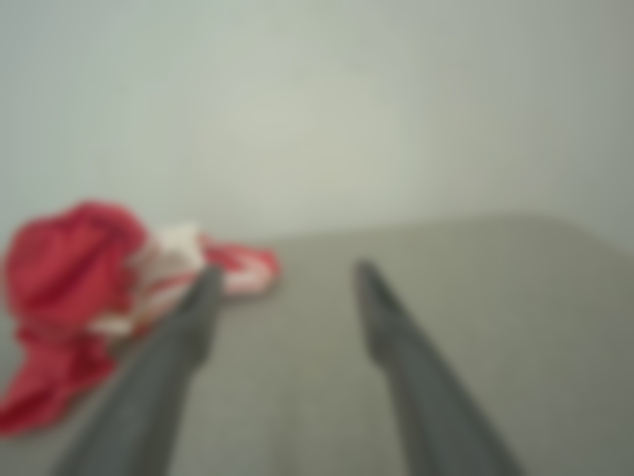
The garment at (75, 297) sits 22.2 centimeters from the camera.
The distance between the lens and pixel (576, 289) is 30.0 centimeters.
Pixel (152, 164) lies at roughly 60.0 centimeters from the camera.
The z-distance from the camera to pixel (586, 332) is 24.9 centimeters.
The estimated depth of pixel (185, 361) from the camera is 7.5 centimeters.
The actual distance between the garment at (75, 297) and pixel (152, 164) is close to 43.8 centimeters.
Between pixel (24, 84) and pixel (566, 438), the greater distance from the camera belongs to pixel (24, 84).
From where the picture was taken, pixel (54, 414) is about 21.1 centimeters away.
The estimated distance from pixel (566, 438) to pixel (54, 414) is 33.7 centimeters.
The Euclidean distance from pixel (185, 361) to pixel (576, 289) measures 35.3 centimeters.
